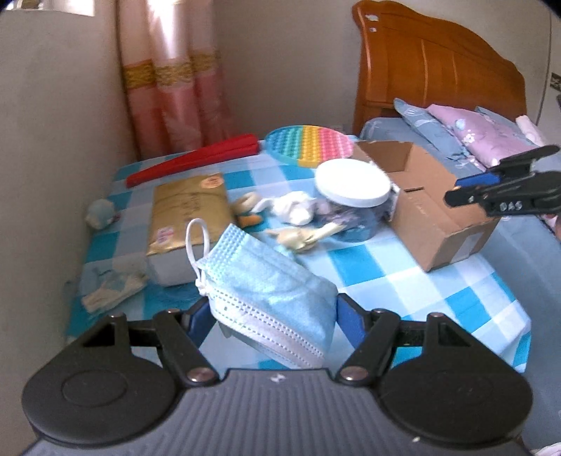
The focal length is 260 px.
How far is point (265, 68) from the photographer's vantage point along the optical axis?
1.012 metres

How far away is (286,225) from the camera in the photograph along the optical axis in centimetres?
35.1

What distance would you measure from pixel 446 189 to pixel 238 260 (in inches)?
15.12

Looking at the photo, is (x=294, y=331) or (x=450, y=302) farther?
(x=450, y=302)

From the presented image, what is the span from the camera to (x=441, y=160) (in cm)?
79.7

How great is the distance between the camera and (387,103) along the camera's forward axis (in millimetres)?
1044

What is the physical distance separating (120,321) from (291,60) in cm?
125.2

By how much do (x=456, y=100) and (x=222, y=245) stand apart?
1620mm

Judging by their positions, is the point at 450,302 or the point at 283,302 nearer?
the point at 283,302

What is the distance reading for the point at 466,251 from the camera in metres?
0.284

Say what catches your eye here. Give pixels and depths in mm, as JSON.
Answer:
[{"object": "pale blue pleated face mask", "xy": [270, 291], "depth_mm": 128}, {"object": "checked tablecloth", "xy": [421, 291], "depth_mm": 268}]

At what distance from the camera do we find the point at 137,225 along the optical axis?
35.2 centimetres

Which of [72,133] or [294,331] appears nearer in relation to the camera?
[294,331]

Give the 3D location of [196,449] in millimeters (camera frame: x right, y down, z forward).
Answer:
(-15, 40, 35)

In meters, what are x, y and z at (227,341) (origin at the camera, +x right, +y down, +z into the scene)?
(-0.048, 0.101, 0.231)

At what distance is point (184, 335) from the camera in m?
0.080

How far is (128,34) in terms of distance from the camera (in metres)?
0.402

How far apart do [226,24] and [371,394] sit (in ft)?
4.037
